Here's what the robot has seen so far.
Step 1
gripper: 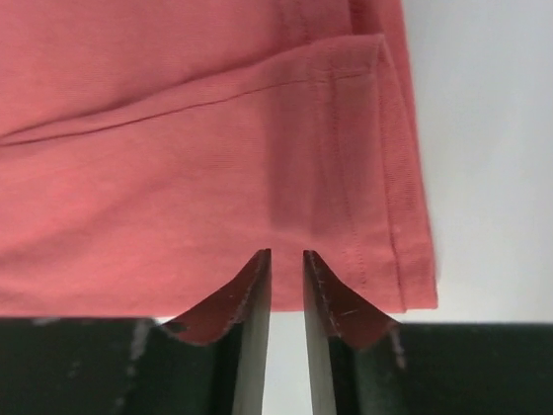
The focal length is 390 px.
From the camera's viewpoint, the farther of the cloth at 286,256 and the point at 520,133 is the cloth at 286,256.
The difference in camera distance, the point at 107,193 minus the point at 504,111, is 1.6 in.
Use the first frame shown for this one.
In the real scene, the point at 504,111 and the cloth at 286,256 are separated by 4.1 in, point to point.
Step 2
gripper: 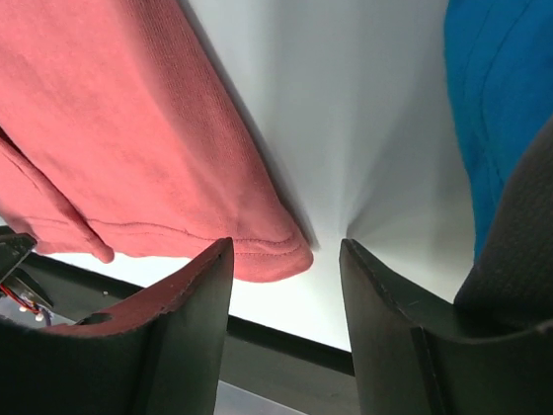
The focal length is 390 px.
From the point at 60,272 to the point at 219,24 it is 13.3 in.
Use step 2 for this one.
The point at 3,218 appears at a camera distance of 12.5 in.
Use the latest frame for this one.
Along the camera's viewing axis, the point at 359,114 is 4.8 in out.
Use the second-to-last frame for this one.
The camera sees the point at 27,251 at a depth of 7.9 in.
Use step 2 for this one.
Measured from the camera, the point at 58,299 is 16.4 in away.
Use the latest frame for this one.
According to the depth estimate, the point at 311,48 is 4.4 in from the camera.
